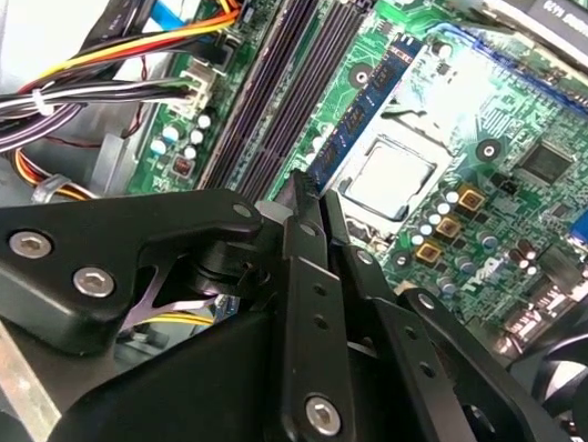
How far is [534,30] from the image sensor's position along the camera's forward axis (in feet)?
0.441

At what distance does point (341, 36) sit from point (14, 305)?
0.572ft

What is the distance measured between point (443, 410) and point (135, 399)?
2.05 inches

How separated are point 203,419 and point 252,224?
5.8cm

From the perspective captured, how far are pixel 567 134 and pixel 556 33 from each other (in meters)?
0.105

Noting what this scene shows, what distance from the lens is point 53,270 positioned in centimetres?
7.0

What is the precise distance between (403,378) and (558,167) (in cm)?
19.1

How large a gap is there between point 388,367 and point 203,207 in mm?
57

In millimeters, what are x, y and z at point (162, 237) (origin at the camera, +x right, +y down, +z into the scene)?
(-28, 3, 92)

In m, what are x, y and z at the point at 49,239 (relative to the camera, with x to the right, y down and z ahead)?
(-0.044, 0.003, 0.076)

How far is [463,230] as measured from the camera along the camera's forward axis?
9.74 inches

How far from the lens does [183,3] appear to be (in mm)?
200

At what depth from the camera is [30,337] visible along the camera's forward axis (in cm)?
6.9

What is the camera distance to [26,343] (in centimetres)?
6.8

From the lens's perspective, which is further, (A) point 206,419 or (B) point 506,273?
(B) point 506,273

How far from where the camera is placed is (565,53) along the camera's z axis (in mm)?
137

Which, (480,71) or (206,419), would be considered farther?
(480,71)

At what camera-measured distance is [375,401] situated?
0.083 meters

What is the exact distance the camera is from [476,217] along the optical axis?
0.243 metres

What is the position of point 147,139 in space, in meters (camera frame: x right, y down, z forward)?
(-0.076, -0.042, 0.225)

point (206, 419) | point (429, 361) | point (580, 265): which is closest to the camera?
point (206, 419)

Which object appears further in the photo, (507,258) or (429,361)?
(507,258)

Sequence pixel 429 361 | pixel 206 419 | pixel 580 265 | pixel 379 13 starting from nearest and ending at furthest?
pixel 206 419
pixel 429 361
pixel 379 13
pixel 580 265
